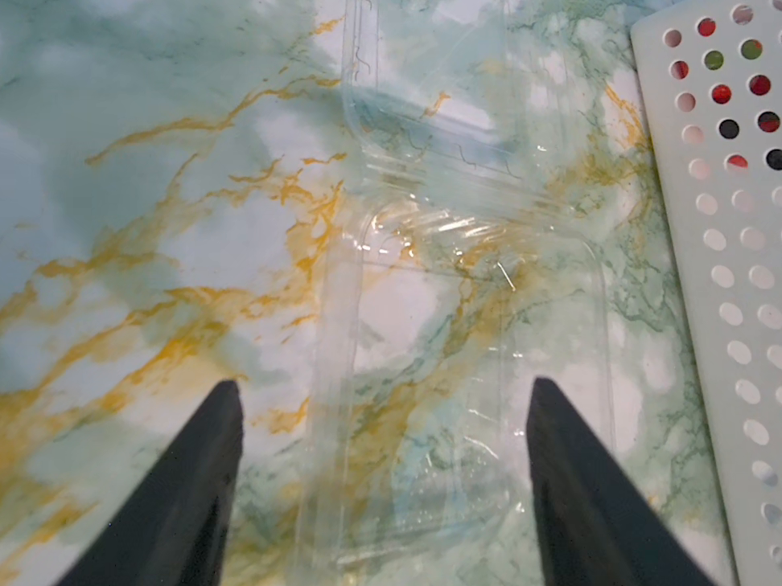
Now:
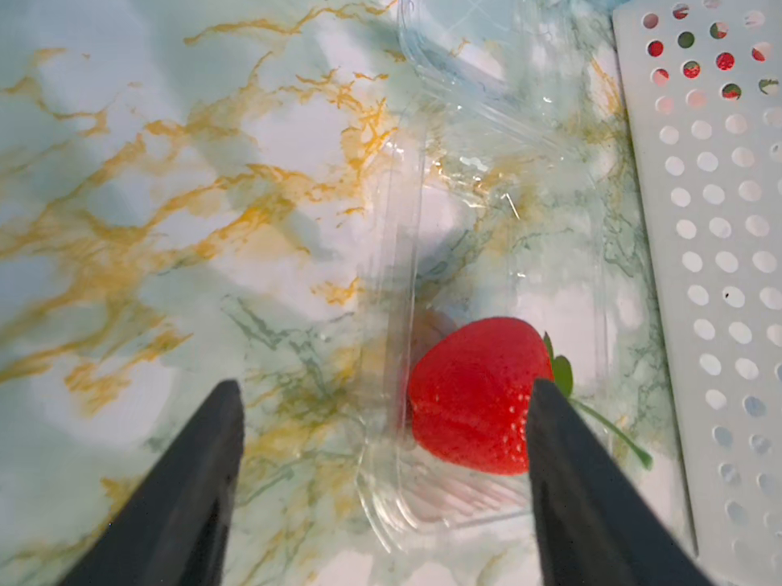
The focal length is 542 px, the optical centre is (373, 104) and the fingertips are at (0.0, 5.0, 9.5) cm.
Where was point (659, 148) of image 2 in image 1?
[688, 184]
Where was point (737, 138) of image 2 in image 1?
[777, 175]
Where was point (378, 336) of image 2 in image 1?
[336, 459]
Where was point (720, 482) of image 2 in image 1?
[772, 567]
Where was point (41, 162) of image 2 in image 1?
out of view
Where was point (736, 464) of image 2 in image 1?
out of view
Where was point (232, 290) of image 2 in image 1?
[149, 441]
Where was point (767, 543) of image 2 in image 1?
out of view
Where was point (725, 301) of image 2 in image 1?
[770, 361]
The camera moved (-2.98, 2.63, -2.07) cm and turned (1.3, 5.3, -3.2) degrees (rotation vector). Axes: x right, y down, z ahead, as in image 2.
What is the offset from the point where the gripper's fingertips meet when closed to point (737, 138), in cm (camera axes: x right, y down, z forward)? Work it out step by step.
Same point in image 1: (777, 175)
Lens distortion: small
Corrected for the turn = (777, 175) rotated by (-1.3, -5.3, 3.2) degrees = (701, 203)
Shift in y = 203 − 138 = 65 px
Pixels from centre = 203 − 104 = 99 px
Depth = (focal length × move down − pixels from centre × move ahead) / shift = (542 × 2.63 − 99 × (-2.07)) / 65 = (1425.46 − (-204.93)) / 65 = 1630.39 / 65 = 25.1 cm
Right of the camera = (x − centre x) × depth / focal length = (737 − 373) × 25.1 / 542 = 16.9 cm
Down from the camera = (y − centre y) × depth / focal length = (138 − 104) × 25.1 / 542 = 1.6 cm
Offset = (right, down, depth) − fingertips = (16.9, 1.6, 25.1) − (0.0, 5.0, 9.5) = (16.9, -3.4, 15.6) cm
Would the fingertips close on that exact spot? no
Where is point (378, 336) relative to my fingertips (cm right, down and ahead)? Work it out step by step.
Same point in image 1: (336, 459)
Lens distortion: small
Corrected for the turn = (336, 459) rotated by (-1.3, -5.3, 3.2) degrees = (263, 477)
Shift in y = 477 − 336 = 141 px
Pixels from centre = 477 − 104 = 373 px
Depth = (focal length × move down − pixels from centre × move ahead) / shift = (542 × 2.63 − 373 × (-2.07)) / 141 = (1425.46 − (-772.11)) / 141 = 2197.57 / 141 = 15.6 cm
Right of the camera ≈ 0.1 cm
Down from the camera ≈ 6.3 cm
Offset = (right, down, depth) − fingertips = (0.1, 6.3, 15.6) − (0.0, 5.0, 9.5) = (0.1, 1.3, 6.1) cm
Would the fingertips close on that exact spot? no
